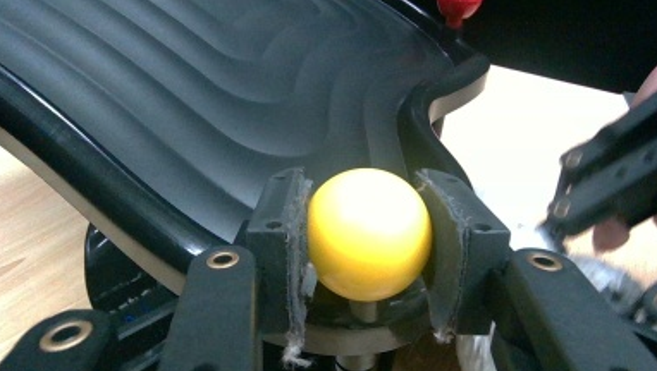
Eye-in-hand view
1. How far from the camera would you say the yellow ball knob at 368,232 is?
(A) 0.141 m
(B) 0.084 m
(B) 0.084 m
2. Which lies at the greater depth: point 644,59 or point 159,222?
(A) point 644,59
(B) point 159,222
(A) point 644,59
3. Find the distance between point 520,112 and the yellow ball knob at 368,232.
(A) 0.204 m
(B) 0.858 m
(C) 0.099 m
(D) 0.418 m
(D) 0.418 m
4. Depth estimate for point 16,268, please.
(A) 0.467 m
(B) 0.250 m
(B) 0.250 m
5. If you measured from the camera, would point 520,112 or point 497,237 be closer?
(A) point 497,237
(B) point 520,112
(A) point 497,237
